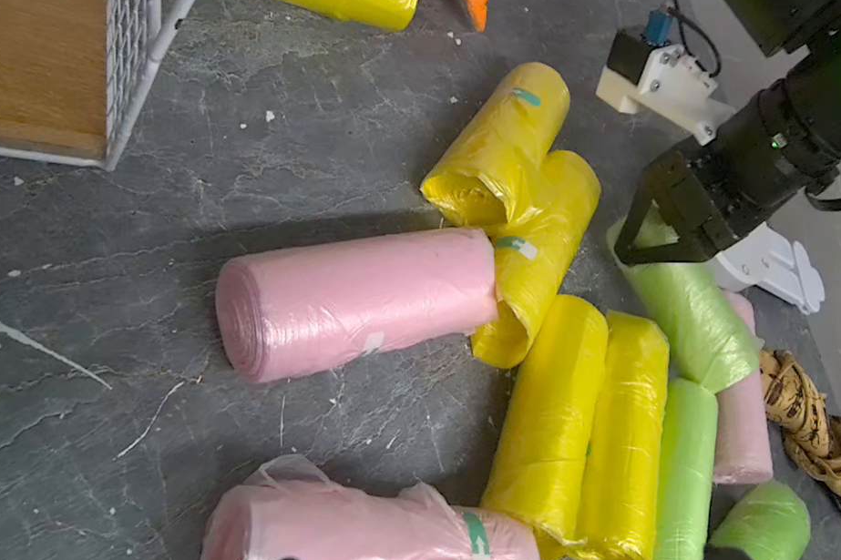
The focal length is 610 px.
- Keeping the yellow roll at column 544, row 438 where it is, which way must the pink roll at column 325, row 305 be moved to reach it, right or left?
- Right.
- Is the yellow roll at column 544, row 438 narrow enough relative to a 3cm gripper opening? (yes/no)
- No.
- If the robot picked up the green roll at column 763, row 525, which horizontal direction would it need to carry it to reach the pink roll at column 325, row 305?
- Left.
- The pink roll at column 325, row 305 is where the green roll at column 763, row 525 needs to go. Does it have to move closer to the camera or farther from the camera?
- Closer.
